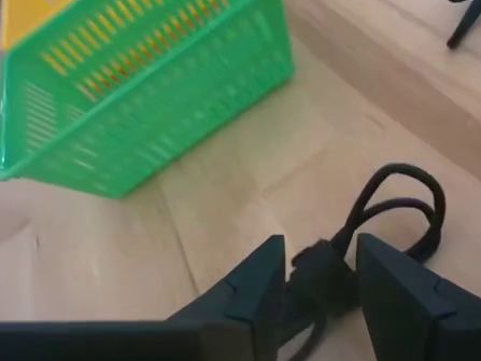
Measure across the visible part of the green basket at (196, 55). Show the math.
Actual size ≈ 13.7 cm
Opposite edges: (1, 95), (263, 95)
Size in pixels = 263 - 1 = 262 px
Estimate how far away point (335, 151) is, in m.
0.16
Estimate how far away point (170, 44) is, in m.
0.24
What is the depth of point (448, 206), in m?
0.13
